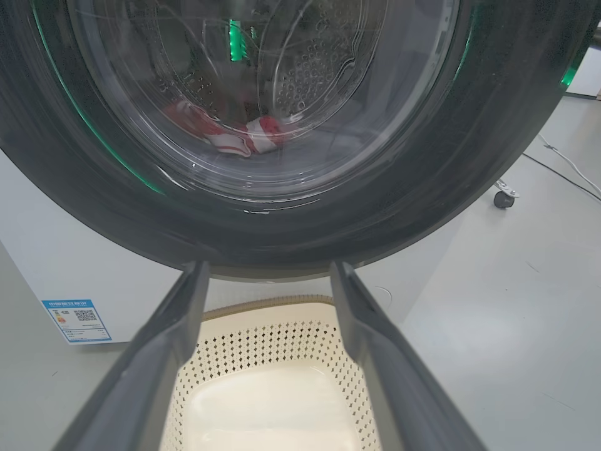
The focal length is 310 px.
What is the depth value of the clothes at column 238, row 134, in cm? About 36.8 centimeters.
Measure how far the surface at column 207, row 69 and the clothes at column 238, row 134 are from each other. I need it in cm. About 7.6 centimeters.
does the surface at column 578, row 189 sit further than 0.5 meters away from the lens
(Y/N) Y.
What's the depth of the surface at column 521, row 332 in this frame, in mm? About 618 millimeters.
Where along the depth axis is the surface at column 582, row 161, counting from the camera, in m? About 1.496 meters.
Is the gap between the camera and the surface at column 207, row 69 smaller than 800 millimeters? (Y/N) Y.
